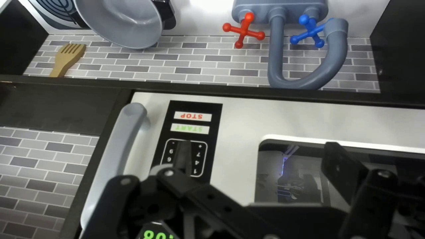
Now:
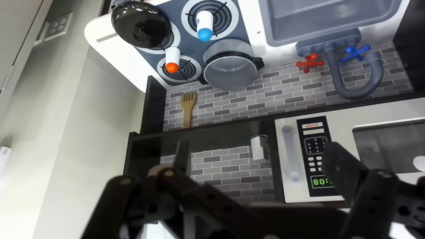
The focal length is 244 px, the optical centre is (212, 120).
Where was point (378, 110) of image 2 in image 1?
[318, 114]
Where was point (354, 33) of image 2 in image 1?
[319, 1]
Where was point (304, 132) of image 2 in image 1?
[172, 127]
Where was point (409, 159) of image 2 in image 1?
hidden
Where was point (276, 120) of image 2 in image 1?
[136, 95]
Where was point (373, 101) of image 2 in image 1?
[313, 95]
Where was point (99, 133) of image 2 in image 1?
out of view
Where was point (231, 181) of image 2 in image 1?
[70, 190]
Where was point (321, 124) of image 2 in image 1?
[209, 118]
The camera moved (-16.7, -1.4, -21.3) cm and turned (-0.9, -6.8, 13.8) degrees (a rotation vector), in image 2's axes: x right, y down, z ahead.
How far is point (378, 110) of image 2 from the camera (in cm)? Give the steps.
Same point in image 1: (318, 114)
Lens distortion: small
Without the rotation = (318, 114) rotated by (0.9, 6.8, -13.8) degrees = (349, 79)
Shift in y = 79 - 110 = -31 px
Pixels from centre = 79 - 120 = -41 px
Depth = (focal length · move down - pixels from centre · move ahead) / shift = (244 · (-1.4) - (-41) · (-21.3)) / (-31) = (-341.6 - 873.3) / (-31) = -1214.9 / (-31) = 39.2 cm
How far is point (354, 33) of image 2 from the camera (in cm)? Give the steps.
Same point in image 1: (319, 1)
Lens distortion: small
Without the rotation = (319, 1) rotated by (0.9, 6.8, -13.8) degrees = (321, -38)
Shift in y = -38 - 33 = -71 px
Pixels from centre = -38 - 120 = -158 px
Depth = (focal length · move down - pixels from centre · move ahead) / shift = (244 · (-1.4) - (-158) · (-21.3)) / (-71) = (-341.6 - 3365.4) / (-71) = -3707 / (-71) = 52.2 cm
